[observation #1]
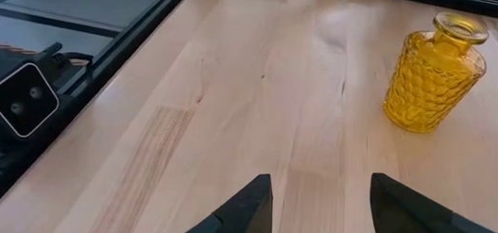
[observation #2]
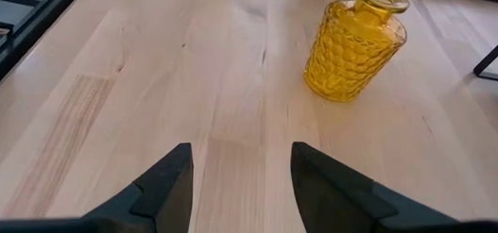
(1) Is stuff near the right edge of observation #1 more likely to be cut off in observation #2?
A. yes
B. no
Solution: B. no
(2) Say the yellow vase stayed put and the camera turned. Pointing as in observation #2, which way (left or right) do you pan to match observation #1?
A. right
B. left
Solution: B. left
